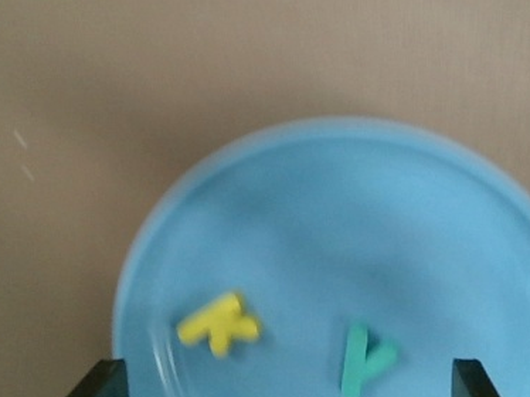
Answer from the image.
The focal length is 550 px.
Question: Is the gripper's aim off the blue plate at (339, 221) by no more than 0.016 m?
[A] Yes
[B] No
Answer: B

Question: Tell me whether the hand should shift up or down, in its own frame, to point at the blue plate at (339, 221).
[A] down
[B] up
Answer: B

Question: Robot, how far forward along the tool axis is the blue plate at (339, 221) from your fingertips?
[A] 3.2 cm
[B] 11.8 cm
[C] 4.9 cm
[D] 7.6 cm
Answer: D

